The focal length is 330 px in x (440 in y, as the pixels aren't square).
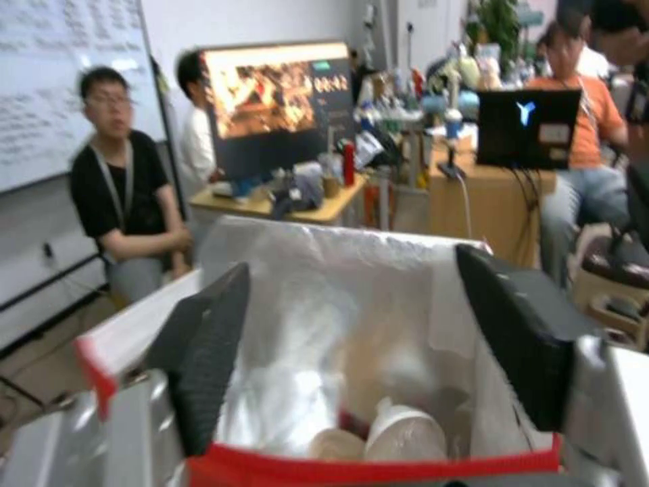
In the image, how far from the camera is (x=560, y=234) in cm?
152.0

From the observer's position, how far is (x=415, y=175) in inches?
119.37

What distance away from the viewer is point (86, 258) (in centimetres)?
219.9

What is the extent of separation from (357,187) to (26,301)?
2100 mm

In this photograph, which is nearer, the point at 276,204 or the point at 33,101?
the point at 276,204

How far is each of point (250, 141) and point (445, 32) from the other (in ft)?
13.430

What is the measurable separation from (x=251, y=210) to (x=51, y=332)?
1.727 meters

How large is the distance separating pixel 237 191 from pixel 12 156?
138.0 centimetres

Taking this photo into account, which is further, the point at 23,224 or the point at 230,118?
the point at 23,224

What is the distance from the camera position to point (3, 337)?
74.89 inches

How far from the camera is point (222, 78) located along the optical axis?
117.5cm

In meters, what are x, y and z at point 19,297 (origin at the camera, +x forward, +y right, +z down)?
(1.921, -1.812, 0.218)

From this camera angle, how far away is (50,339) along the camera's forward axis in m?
2.013

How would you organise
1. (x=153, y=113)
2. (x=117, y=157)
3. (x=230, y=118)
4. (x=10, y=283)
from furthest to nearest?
(x=153, y=113) > (x=10, y=283) > (x=117, y=157) > (x=230, y=118)

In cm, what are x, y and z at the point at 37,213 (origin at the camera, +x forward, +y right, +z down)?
(198.7, -176.8, -16.3)

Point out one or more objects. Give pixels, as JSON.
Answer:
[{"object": "clear cup", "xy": [405, 432]}]

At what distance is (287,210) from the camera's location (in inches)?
49.56

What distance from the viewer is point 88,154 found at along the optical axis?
4.702ft
